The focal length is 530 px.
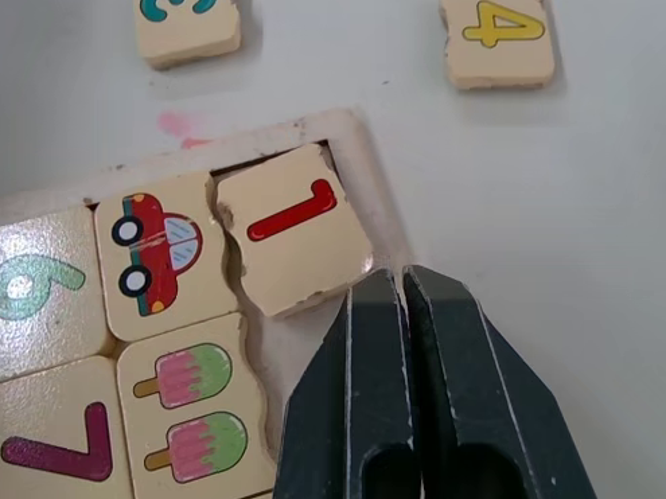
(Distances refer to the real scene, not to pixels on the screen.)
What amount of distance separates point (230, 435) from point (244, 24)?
0.103 meters

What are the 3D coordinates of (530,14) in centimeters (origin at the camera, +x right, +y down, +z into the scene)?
(5.1, -6.0, 13.2)

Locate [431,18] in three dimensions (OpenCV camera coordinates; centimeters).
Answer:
(2.6, -6.0, 13.6)

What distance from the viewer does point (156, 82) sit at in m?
0.136

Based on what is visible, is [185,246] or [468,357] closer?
[468,357]

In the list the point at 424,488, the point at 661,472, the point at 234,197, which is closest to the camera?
the point at 424,488

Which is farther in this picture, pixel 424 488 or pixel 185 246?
pixel 185 246

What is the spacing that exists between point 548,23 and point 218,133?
8.8 centimetres

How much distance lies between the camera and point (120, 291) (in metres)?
0.113

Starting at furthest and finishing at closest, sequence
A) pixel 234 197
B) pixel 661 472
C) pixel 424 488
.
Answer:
pixel 234 197
pixel 661 472
pixel 424 488

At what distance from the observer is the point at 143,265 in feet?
0.375

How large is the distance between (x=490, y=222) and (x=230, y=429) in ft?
0.228

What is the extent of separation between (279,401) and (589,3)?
12.6 cm

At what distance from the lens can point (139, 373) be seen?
107 mm

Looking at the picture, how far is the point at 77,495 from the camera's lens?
0.100m

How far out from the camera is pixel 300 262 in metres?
0.112

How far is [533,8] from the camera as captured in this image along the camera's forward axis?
133 millimetres

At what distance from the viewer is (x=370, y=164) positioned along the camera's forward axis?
0.121 metres

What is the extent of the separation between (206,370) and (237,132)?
0.057 meters

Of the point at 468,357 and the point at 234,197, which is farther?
the point at 234,197

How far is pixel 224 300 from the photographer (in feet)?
0.363

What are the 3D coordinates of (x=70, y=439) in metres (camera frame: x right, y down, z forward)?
(-0.052, 0.038, 0.104)

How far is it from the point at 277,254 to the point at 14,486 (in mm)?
68
